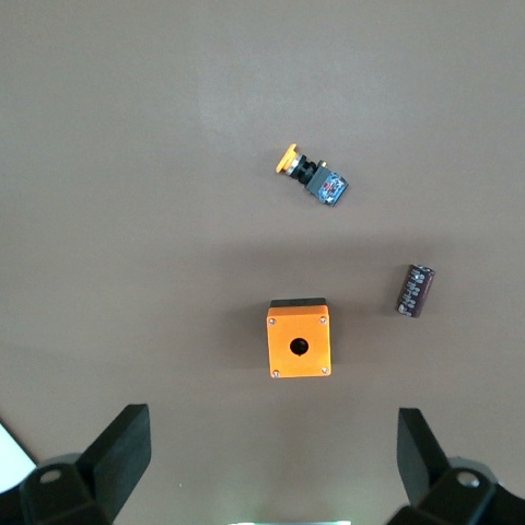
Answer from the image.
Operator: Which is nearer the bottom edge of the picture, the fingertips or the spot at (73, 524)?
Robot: the spot at (73, 524)
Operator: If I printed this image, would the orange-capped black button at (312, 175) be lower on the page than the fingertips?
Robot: no
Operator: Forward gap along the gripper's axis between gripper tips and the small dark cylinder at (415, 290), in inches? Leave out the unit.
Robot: 13.9
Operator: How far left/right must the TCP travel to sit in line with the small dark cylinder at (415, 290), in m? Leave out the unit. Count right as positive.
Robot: 0.148
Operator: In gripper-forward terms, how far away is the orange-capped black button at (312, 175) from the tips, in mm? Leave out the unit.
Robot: 337
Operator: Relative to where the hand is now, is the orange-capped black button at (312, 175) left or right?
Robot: right
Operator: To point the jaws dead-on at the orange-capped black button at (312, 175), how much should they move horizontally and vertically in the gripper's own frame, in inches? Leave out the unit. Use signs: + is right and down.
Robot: 0.8, -4.8
